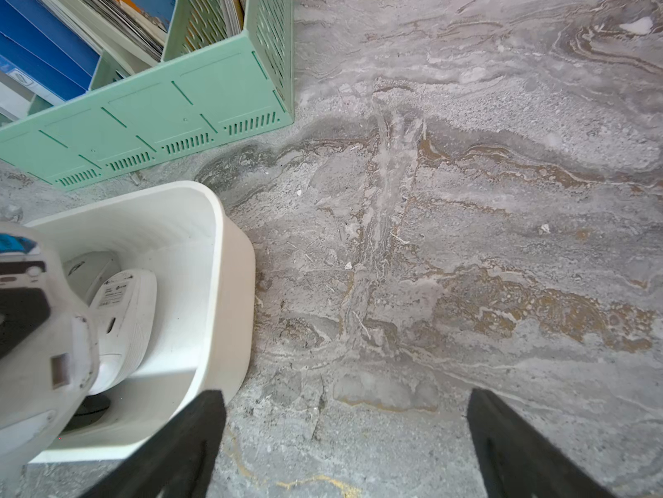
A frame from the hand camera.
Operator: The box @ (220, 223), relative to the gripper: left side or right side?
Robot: That's left.
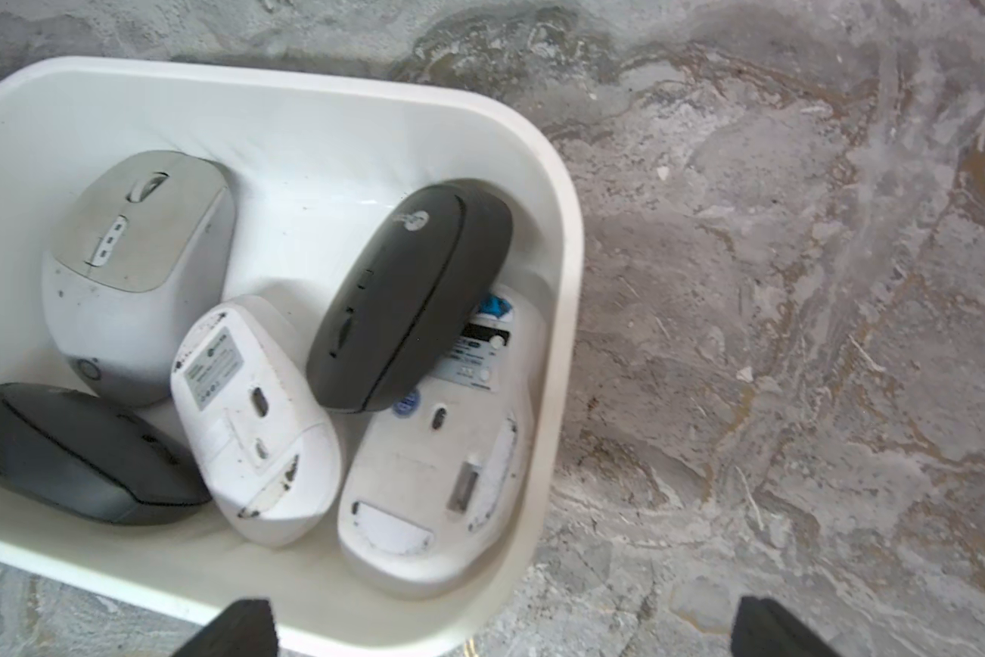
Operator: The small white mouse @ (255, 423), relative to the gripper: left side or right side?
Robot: That's left.
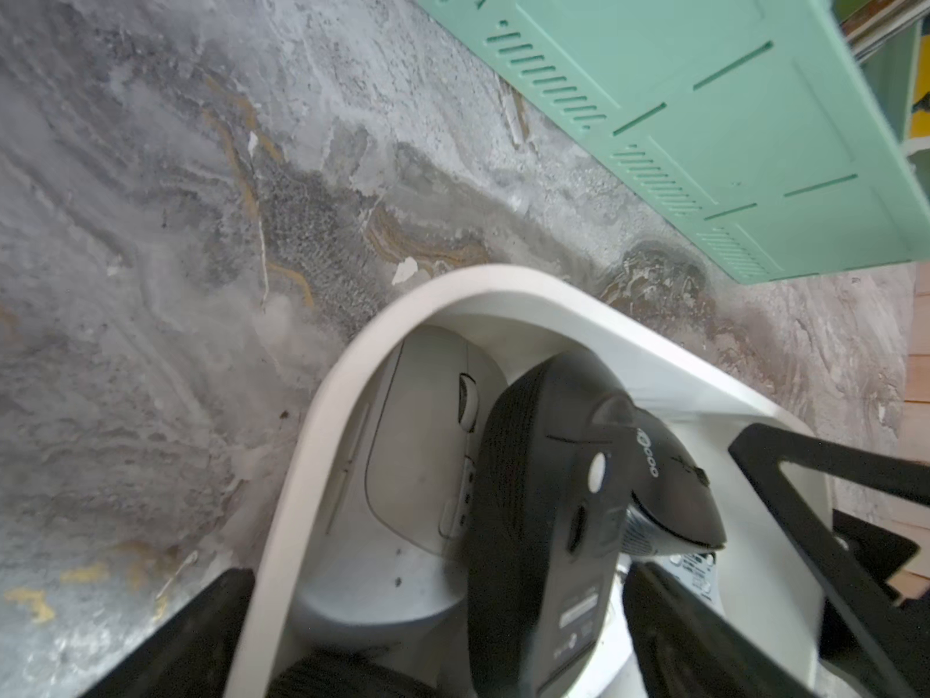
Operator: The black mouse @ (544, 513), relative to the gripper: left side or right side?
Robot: That's right.
